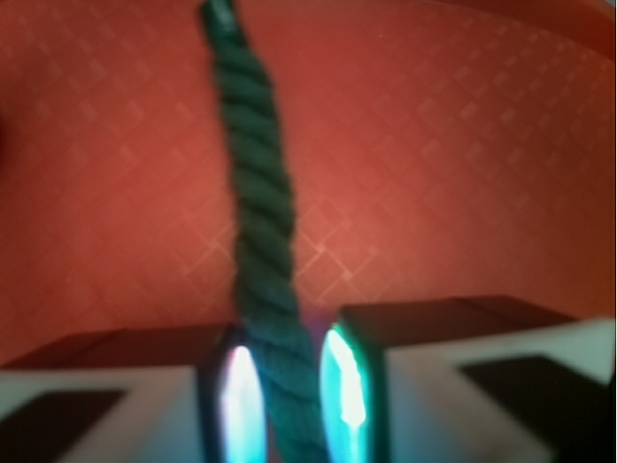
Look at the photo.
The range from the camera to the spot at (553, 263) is 78mm.
